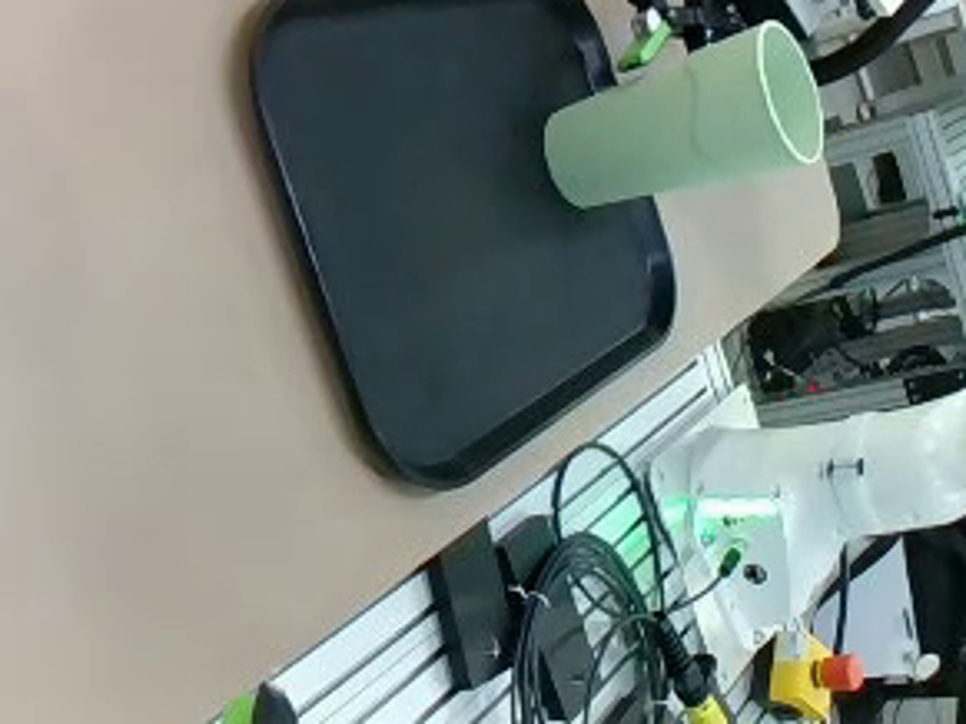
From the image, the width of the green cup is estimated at 7.8 centimetres.
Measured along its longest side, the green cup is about 17.2 centimetres.
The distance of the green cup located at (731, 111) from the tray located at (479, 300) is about 18.1 centimetres.
